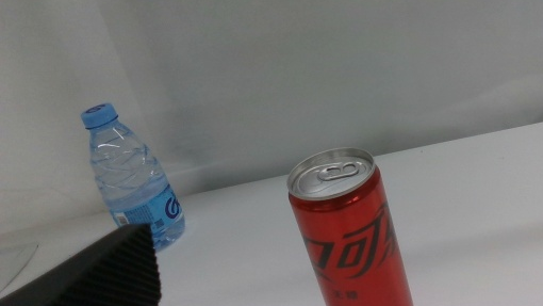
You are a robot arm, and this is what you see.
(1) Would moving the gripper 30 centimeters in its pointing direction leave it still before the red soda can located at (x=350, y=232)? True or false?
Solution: false
